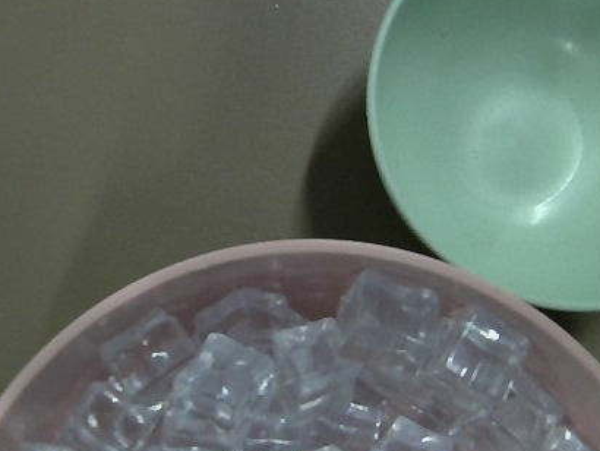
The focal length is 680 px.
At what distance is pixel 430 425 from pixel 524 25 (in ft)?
0.520

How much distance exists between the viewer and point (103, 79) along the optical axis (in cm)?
27.6

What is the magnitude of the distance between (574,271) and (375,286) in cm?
9.9

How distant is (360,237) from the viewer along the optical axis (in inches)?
10.88

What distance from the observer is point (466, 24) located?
0.263m

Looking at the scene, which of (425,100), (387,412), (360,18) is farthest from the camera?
(360,18)

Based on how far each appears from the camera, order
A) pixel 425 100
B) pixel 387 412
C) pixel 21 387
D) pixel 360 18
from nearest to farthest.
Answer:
pixel 21 387 < pixel 387 412 < pixel 425 100 < pixel 360 18

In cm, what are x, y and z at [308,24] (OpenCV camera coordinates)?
(0.3, -8.3, 28.4)

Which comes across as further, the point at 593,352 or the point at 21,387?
the point at 593,352

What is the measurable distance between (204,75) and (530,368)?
168 mm

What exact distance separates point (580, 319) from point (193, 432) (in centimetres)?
16.7

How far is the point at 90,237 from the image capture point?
269 mm

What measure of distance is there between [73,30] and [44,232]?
0.276 feet

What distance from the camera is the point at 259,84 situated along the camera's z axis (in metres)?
0.280

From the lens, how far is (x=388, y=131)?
9.41 inches

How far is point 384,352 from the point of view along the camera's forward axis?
197 millimetres

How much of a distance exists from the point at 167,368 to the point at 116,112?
12.1 centimetres

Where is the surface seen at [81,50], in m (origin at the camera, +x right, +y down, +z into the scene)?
(-0.090, -0.072, 0.276)

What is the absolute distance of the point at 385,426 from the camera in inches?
8.33

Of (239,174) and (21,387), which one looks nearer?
(21,387)

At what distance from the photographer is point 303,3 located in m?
0.285

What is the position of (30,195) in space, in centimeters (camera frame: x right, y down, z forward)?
(-11.0, -1.2, 26.9)
